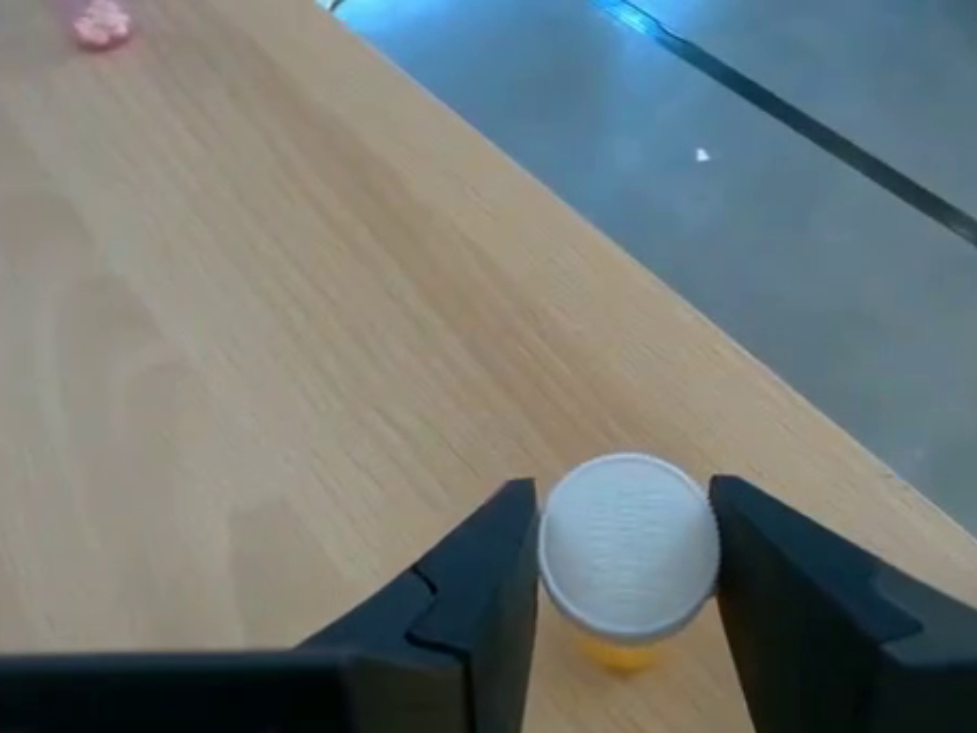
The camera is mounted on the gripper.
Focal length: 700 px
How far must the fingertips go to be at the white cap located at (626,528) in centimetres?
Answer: 1.5
